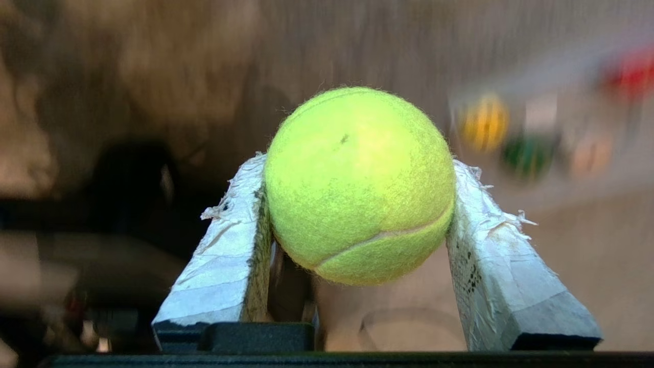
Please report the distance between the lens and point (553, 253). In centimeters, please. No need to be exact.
The camera is 60 centimeters from point (553, 253).

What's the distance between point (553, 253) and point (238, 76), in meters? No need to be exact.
My estimate is 0.63 meters.

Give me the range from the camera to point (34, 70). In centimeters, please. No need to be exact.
Close to 49 centimeters.

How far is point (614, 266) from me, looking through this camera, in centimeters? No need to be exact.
That's 61 centimeters.

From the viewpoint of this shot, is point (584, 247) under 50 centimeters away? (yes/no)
No

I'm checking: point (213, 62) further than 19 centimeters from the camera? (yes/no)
Yes

